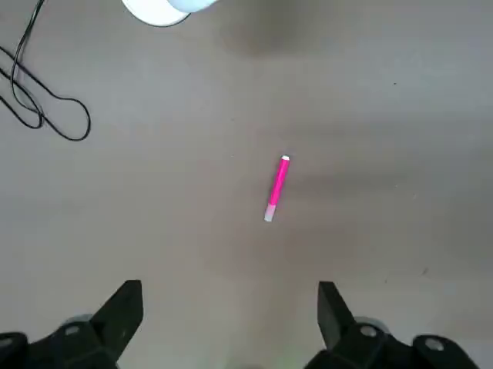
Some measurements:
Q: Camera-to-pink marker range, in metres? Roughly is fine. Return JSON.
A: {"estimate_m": 0.56}
